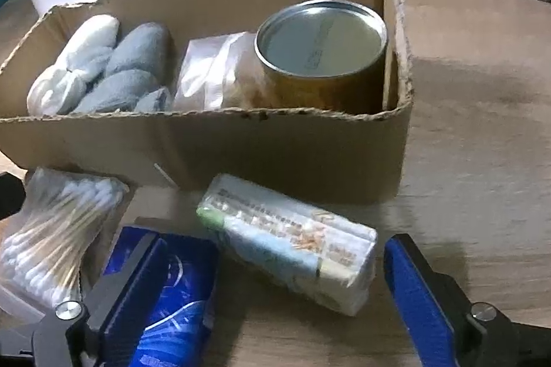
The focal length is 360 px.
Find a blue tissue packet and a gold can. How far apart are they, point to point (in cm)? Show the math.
Blue tissue packet: pixel (168, 357), depth ~ 12.0 cm
Gold can: pixel (321, 53), depth ~ 13.7 cm
Difference across the image ~ 13.4 cm
Depth difference = 13.7 - 12.0 = 1.7 cm
Straight-line distance = sqrt(difference across the image**2 + depth difference**2) = sqrt(13.4**2 + 1.7**2) = 13.5 cm
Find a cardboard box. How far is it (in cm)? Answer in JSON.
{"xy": [321, 156], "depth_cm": 13.7}
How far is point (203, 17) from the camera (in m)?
0.229
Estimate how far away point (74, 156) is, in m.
0.175
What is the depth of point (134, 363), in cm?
11.9
